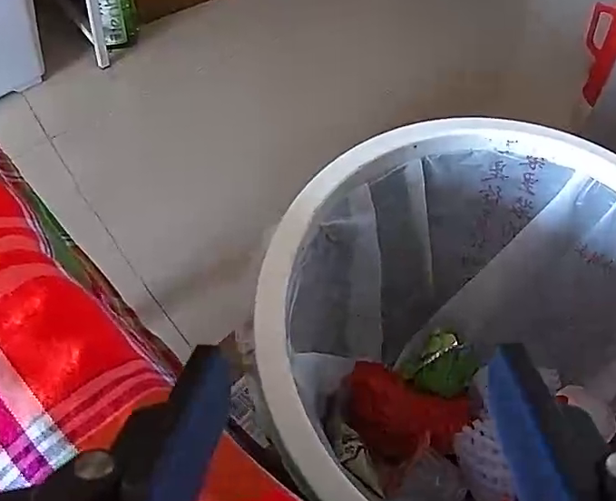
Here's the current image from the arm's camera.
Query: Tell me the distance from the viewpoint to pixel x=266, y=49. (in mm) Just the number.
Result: 1107
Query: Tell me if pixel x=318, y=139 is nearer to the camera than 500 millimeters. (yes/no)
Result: no
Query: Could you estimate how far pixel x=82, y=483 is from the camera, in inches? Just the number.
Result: 2.9
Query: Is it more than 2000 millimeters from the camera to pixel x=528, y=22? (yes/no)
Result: no
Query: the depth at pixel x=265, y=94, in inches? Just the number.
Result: 40.1
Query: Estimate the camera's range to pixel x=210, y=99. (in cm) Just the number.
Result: 100.3
